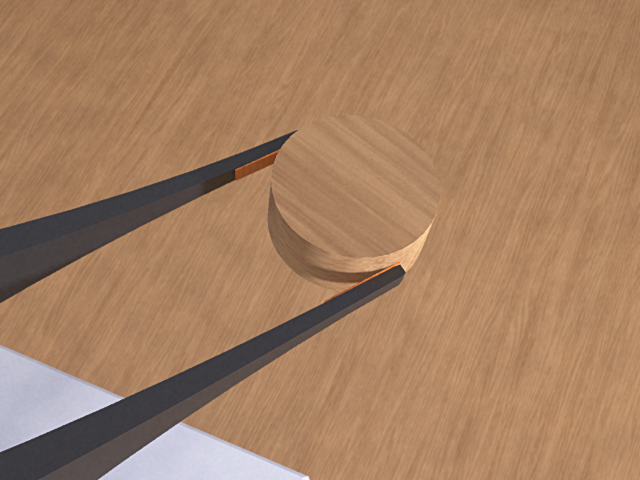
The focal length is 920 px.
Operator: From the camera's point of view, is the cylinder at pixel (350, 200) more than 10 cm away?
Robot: yes
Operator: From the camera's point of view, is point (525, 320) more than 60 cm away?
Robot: yes
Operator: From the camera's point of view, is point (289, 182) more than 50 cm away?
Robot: no
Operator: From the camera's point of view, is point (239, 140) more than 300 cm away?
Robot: no
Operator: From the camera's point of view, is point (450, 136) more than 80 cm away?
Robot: yes
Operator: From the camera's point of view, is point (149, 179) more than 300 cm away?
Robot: no
